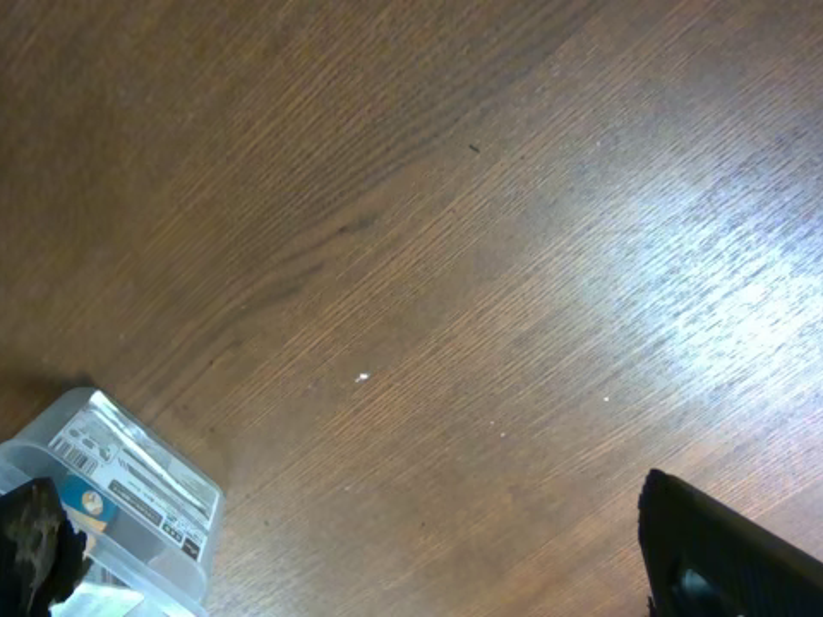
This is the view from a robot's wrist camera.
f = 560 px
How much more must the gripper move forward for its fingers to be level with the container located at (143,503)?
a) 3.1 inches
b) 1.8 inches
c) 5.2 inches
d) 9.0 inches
c
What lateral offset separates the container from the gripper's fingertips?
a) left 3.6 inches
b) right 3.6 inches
a
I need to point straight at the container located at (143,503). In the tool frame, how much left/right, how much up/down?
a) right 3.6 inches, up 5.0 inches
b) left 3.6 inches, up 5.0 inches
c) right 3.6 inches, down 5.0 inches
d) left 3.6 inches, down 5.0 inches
d
